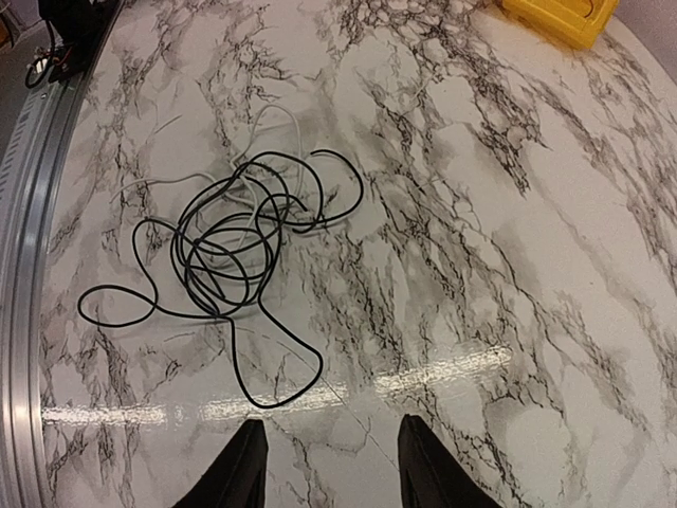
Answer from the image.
Query: How far is the yellow bin at (574, 21) from the fingertips, broken down into sideways, up-down and forward-back, in cm?
Result: Right 24.8 cm, up 18.2 cm, forward 27.2 cm
